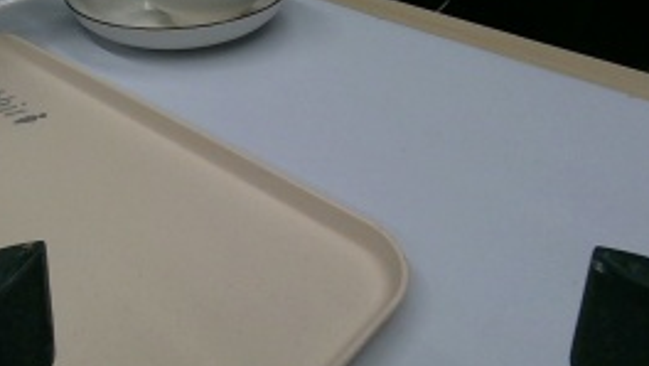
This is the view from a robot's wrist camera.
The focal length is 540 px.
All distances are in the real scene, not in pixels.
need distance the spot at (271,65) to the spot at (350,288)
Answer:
20.9 cm
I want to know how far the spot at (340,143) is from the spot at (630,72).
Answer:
22.9 cm
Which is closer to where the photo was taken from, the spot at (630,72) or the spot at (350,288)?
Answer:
the spot at (350,288)
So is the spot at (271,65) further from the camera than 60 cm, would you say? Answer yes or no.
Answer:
no
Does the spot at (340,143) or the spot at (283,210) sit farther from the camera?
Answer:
the spot at (340,143)
